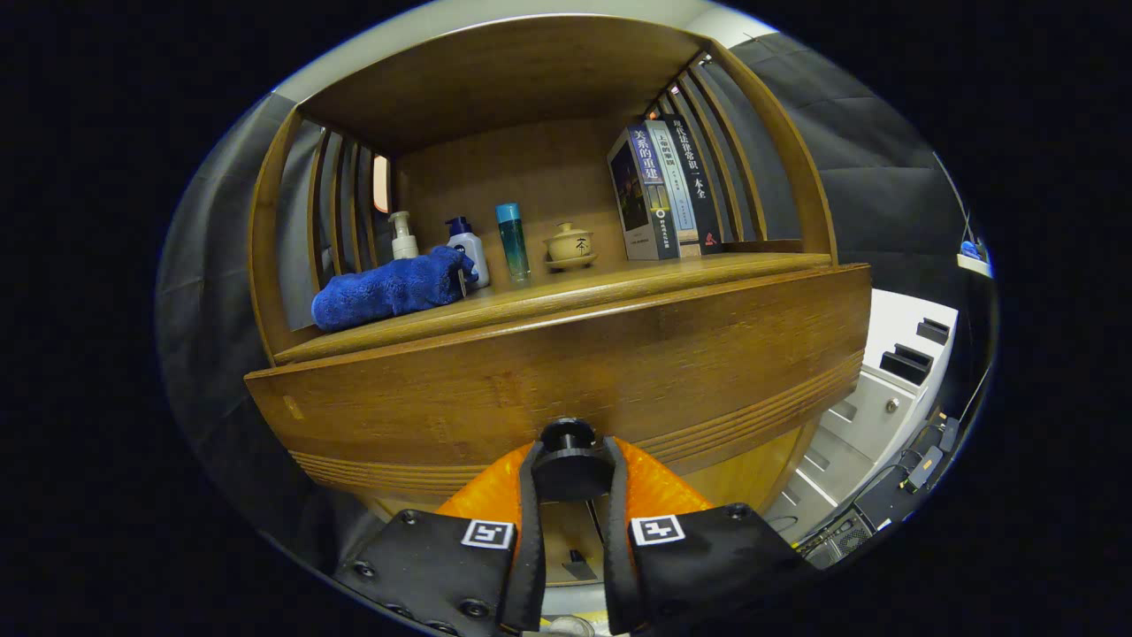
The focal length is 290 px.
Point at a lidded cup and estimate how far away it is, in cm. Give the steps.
Location: (569, 242)
Endpoints: (546, 248), (591, 243)
Apparent size = sqrt((591 - 546)^2 + (248 - 243)^2) = 45 px
Physical size: about 7.1 cm
Distance = focal length * physical size / apparent size = 290 * 7.1 / 45 = 45.8 cm
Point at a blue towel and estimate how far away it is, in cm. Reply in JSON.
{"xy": [389, 287], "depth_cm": 22.7}
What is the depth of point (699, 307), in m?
0.146
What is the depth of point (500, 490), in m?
0.092
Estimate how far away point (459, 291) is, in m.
0.294
